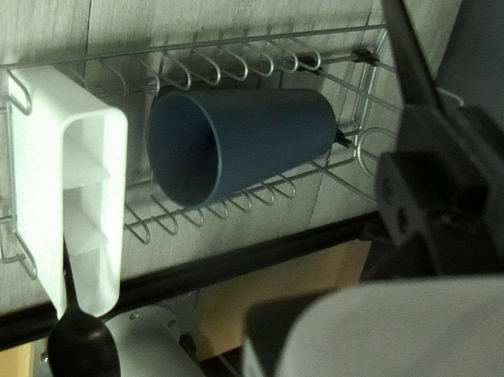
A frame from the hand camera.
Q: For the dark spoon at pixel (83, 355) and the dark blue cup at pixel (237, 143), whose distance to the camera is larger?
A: the dark blue cup
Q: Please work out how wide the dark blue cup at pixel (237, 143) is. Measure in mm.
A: 78 millimetres
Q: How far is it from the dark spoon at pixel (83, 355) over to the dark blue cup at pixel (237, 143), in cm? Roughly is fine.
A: 18 centimetres
